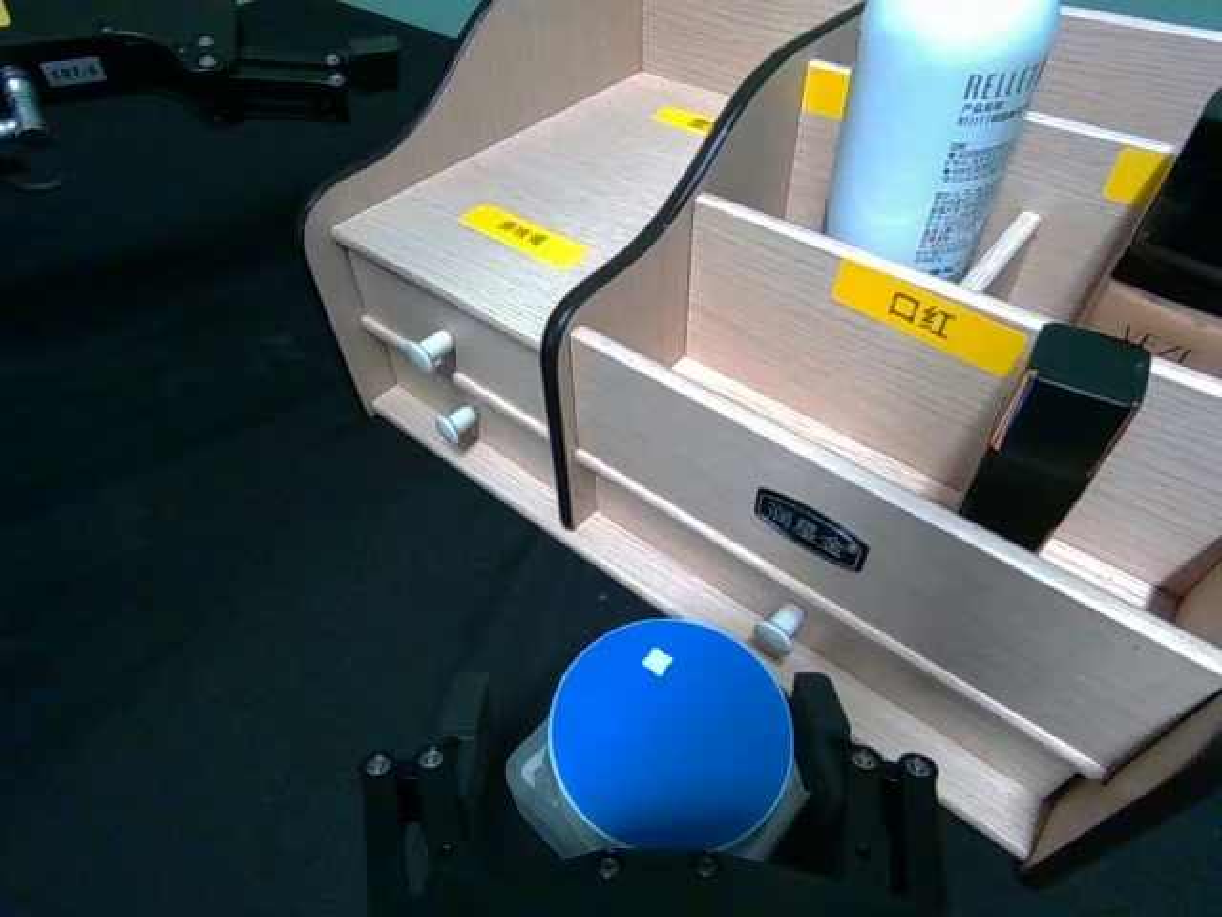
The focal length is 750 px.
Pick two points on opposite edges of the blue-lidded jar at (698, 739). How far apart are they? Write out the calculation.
Physical size ≈ 6.4 cm
Edges: (527, 739), (793, 739)
Size in pixels = 793 − 527 = 266 px
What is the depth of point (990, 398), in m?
0.192
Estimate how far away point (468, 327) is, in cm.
23.6
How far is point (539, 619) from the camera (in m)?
0.245
